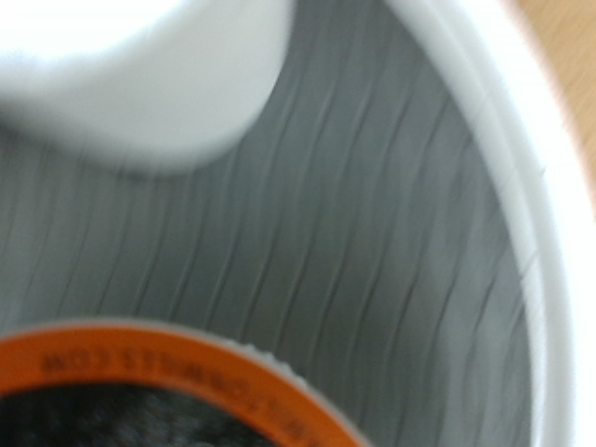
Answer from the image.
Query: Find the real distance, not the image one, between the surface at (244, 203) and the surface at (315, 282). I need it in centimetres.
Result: In the real scene, the surface at (244, 203) and the surface at (315, 282) are separated by 2.8 centimetres, point to point.
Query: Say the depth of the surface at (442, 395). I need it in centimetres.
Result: The surface at (442, 395) lies at roughly 14.9 centimetres from the camera.
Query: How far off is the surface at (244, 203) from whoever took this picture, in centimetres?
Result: Looking through the camera, the surface at (244, 203) is about 15.3 centimetres away.
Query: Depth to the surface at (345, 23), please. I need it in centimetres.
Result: In camera coordinates, the surface at (345, 23) has a depth of 15.6 centimetres.
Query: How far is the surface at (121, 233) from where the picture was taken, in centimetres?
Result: The z-distance from the camera to the surface at (121, 233) is 15.2 centimetres.
